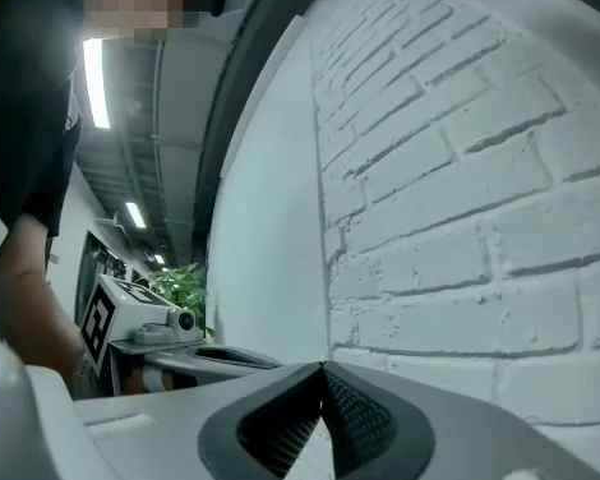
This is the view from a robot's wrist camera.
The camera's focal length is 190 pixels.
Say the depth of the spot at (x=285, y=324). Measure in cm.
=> 39.3cm
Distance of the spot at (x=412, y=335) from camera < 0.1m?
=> no
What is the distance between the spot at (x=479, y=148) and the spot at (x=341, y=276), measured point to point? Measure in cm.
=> 22.9cm
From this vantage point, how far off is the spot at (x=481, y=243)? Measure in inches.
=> 4.9in
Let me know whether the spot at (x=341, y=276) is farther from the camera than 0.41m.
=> no
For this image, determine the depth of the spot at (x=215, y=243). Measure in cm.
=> 182.9cm
